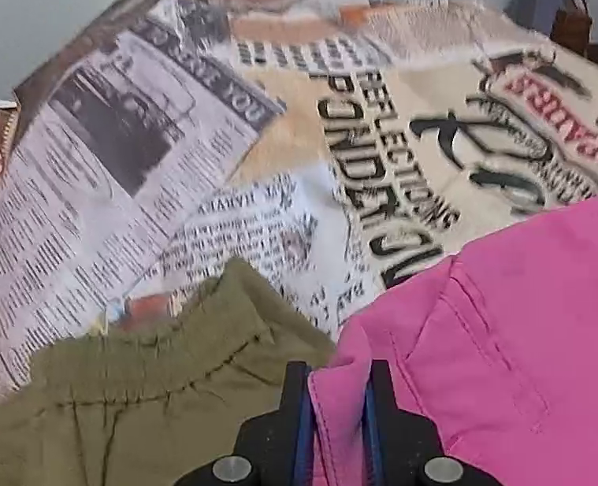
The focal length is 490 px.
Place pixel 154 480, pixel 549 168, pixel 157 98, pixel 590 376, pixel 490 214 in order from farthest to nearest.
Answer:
1. pixel 157 98
2. pixel 549 168
3. pixel 490 214
4. pixel 154 480
5. pixel 590 376

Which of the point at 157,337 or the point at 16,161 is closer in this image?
the point at 157,337

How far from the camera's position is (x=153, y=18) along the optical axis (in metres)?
0.453

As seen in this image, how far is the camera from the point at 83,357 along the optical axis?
29.2cm

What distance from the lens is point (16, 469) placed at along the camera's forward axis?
248mm

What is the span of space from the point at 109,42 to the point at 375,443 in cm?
48.4

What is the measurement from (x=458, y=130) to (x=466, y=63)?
0.320 ft

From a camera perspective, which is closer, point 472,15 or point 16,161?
point 16,161

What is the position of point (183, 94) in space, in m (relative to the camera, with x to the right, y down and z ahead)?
(-0.103, -0.132, 0.407)

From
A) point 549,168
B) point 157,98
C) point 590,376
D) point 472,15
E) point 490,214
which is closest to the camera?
point 590,376

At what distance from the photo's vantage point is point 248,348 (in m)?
0.280

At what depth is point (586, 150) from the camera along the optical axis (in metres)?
0.365

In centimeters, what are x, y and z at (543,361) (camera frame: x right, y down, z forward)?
(6.2, 3.0, 11.0)

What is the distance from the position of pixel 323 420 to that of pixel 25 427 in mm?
254

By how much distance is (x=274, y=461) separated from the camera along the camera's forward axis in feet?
0.266

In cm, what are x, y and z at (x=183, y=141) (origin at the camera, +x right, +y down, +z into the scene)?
(-9.8, -8.5, 39.3)

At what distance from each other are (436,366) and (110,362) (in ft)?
0.796

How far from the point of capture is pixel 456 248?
28.6 cm

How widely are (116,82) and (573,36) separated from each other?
0.755 m

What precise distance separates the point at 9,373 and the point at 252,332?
20.0 centimetres

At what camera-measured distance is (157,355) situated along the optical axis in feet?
1.004

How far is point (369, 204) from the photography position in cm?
36.1

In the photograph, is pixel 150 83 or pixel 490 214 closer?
pixel 490 214
